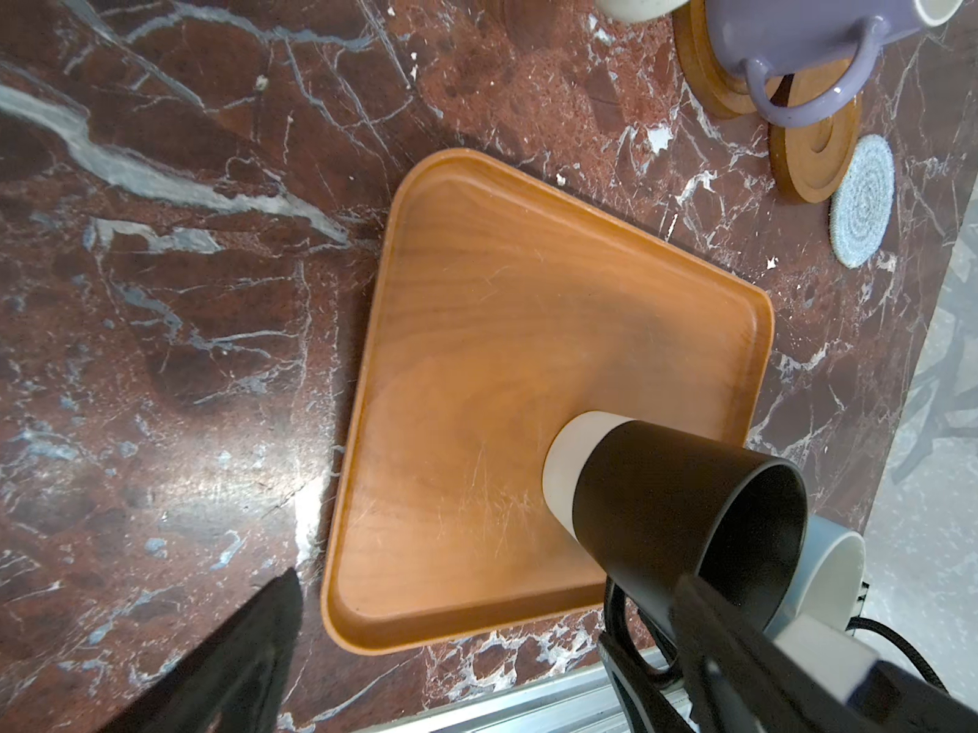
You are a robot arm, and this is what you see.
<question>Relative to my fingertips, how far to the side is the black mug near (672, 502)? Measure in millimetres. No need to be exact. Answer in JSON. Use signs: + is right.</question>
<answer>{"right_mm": 80}</answer>
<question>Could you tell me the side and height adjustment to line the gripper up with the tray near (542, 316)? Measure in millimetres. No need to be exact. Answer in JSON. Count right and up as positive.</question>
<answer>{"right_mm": 33, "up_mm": 10}</answer>
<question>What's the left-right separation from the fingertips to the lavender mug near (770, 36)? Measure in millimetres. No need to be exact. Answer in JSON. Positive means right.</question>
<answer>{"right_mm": 152}</answer>
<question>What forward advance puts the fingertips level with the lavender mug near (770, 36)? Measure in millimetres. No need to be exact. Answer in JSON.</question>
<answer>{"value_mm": 201}</answer>
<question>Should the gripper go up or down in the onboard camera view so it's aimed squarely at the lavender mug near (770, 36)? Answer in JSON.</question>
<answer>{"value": "up"}</answer>
